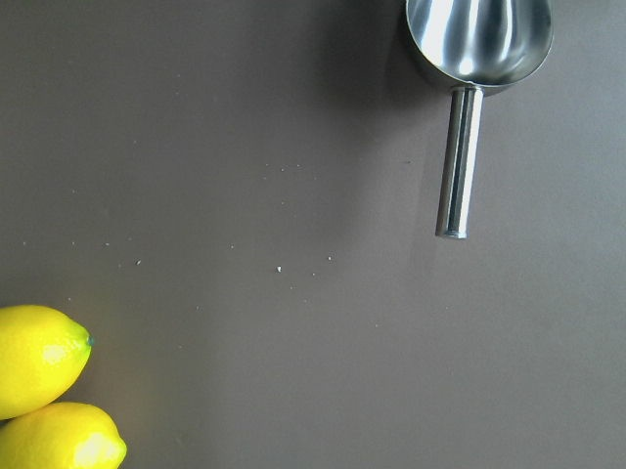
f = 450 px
I need to know if the spot at (181, 433) is closer than 20 cm to the camera.
No.

Let me know the depth of the spot at (217, 362). A rough figure will do.
Approx. 33 cm.

Along the viewing direction, how far away is the spot at (416, 71)? A rough figure will do.
Approx. 32 cm.

How far apart, point to point, are the spot at (99, 26) and the spot at (110, 94)? A rough figure will do.
Approx. 4 cm.

Guess how far the spot at (253, 21) is from the lens. A rough figure will do.
Approx. 31 cm.

